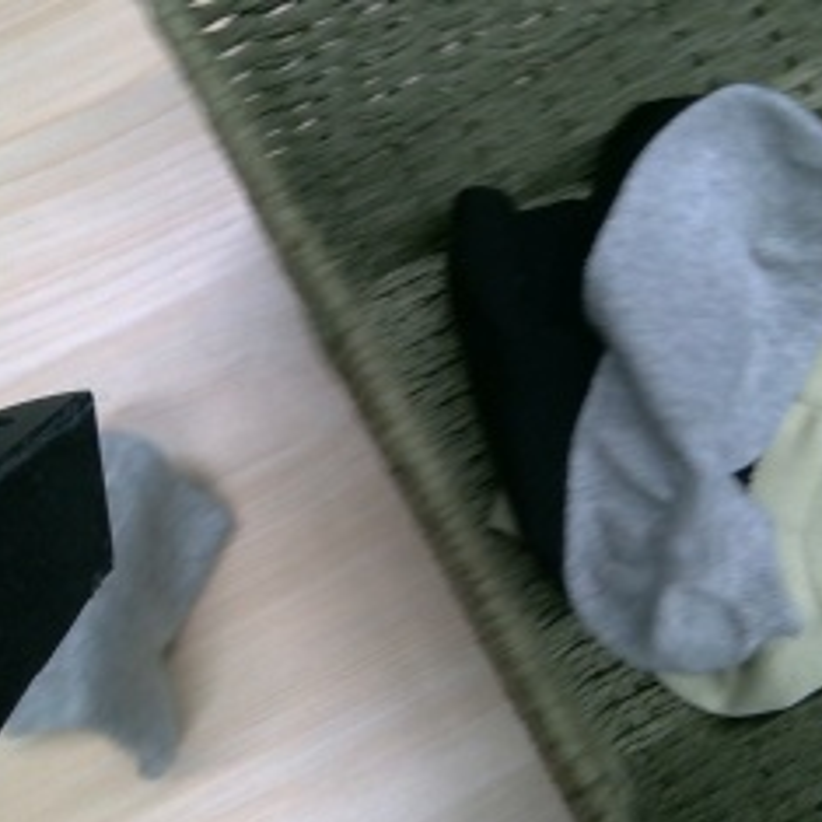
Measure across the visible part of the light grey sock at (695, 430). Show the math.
Actual size ≈ 15.3 cm
Edges: (658, 670), (750, 86)
Apparent size = √((750 - 658)² + (670 - 86)²) = 591 px
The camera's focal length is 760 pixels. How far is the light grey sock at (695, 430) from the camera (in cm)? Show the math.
Distance from the camera = focal length × actual size / apparent size = 760 × 15.3 / 591 = 19.7 cm
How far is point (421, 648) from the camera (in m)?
0.240
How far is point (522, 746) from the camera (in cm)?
23.7
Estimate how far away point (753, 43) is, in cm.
26.2
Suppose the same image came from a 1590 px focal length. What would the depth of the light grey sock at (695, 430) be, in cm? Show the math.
Distance from the camera = focal length × actual size / apparent size = 1590 × 15.3 / 591 = 41.2 cm
